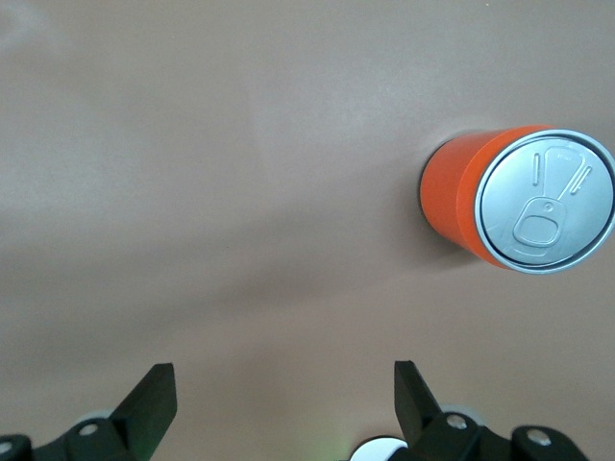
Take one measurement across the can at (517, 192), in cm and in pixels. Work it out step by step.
Actual size ~ 16.7 cm
Edges: (517, 127), (517, 270)
Size in the image = 270 - 127 = 143 px
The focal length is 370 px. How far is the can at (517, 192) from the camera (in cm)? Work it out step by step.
Depth = focal length * actual size / size in the image = 370 * 16.7 / 143 = 43.2 cm
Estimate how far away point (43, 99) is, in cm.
60.1
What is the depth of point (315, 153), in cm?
60.9
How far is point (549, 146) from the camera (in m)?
0.403
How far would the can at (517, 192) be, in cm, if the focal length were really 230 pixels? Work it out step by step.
Depth = focal length * actual size / size in the image = 230 * 16.7 / 143 = 26.9 cm
